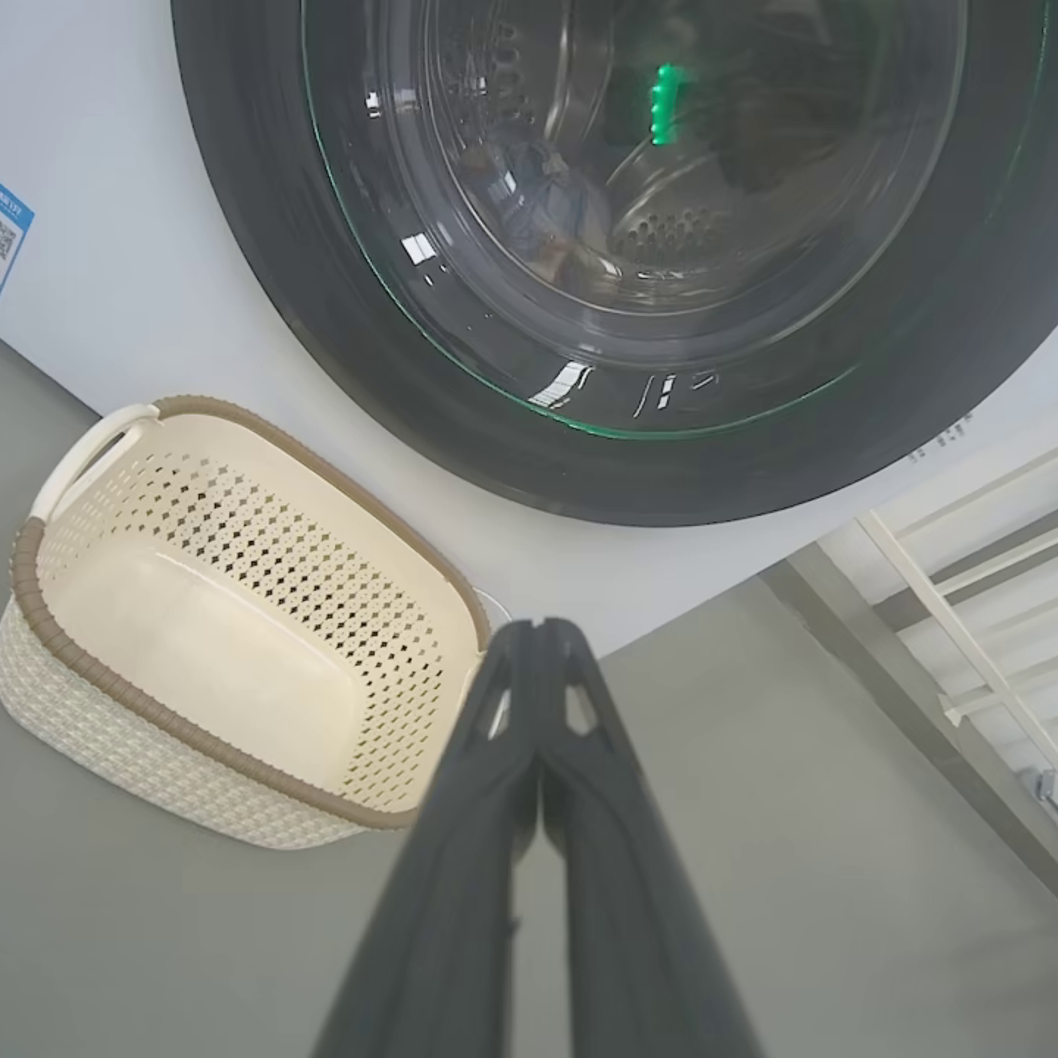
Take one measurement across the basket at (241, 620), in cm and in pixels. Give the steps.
True span: about 22.7 cm
Endpoints: (155, 802), (319, 459)
Span in the image = sqrt((319 - 155)^2 + (802 - 459)^2) = 380 px
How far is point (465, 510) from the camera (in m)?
0.514
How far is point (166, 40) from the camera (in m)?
0.349
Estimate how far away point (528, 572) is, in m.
0.541
